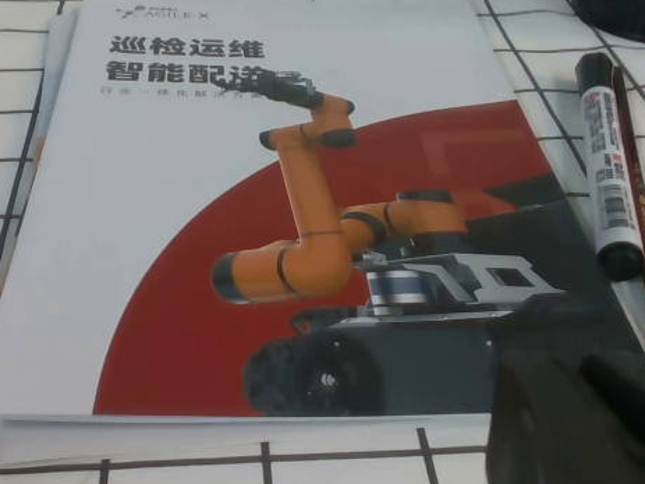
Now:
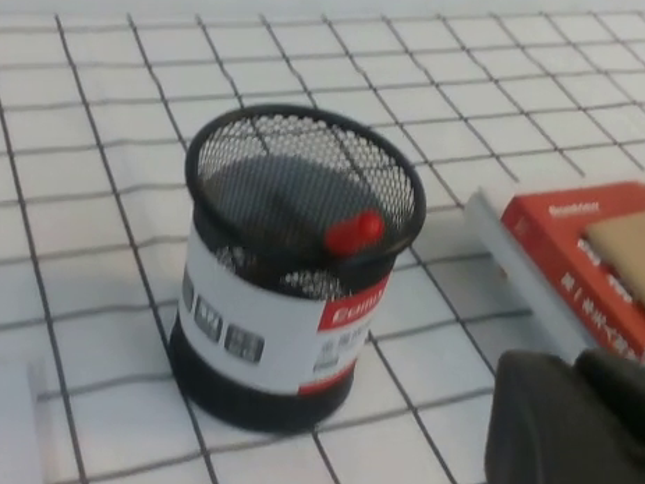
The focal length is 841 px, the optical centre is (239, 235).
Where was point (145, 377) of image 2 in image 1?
[555, 12]
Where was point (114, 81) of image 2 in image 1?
out of view
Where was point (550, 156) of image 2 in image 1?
out of view
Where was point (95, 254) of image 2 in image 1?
out of view
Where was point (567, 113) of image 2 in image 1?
out of view
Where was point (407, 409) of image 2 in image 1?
out of view
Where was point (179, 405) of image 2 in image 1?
[583, 26]
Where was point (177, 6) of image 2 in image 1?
out of view
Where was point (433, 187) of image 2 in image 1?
out of view
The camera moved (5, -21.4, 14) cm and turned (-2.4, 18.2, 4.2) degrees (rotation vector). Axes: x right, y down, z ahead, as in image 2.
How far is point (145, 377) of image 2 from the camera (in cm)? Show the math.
Match in image 1: (555, 12)
Lens distortion: small
Without the rotation = (555, 12) rotated by (2.4, -18.2, -4.2) degrees = (259, -24)
Disparity in y = -24 - 377 = -401 px
Pixels from centre = -24 - 235 = -259 px
Depth = (focal length * move down - pixels from centre * move ahead) / disparity = (841 * (-21.4) - (-259) * 14) / (-401) = (-17997.4 - (-3626)) / (-401) = -14371.4 / (-401) = 35.8 cm
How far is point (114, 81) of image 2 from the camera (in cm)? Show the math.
Match in image 1: out of view, so can't triangulate
Estimated depth: about 52.8 cm
